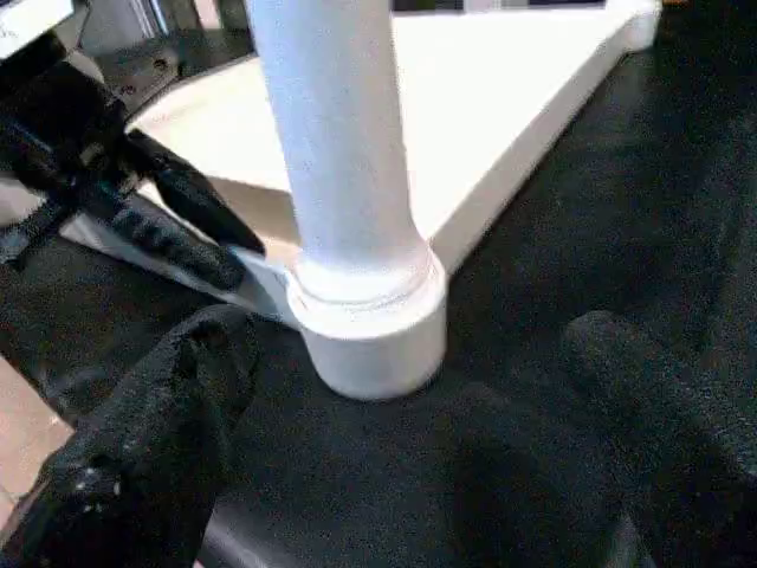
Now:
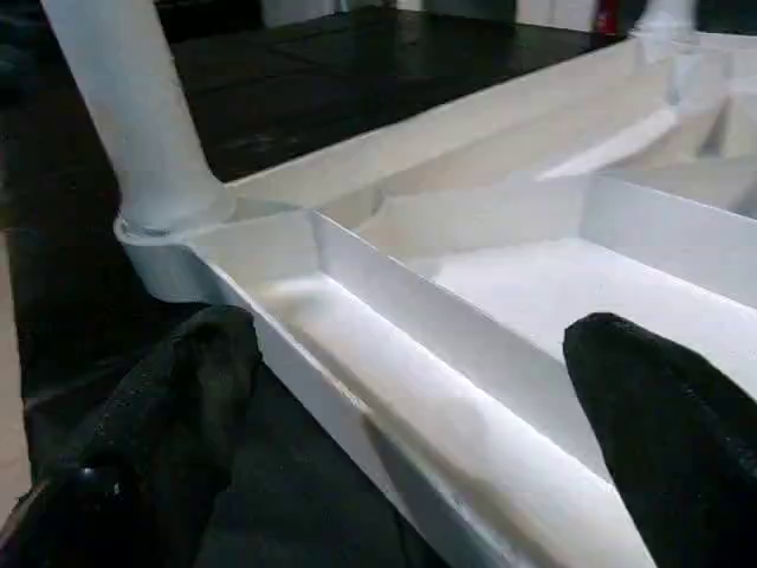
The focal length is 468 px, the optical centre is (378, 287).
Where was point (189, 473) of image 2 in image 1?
on the gripper
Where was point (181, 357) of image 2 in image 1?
on the gripper
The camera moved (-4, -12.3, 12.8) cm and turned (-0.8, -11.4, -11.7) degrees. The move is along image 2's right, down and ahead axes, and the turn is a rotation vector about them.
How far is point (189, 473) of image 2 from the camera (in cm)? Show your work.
In image 1: it moves with the camera, so can't triangulate
Estimated depth ≈ 6.9 cm
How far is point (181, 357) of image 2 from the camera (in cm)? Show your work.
In image 1: it moves with the camera, so can't triangulate
Estimated depth ≈ 7.5 cm
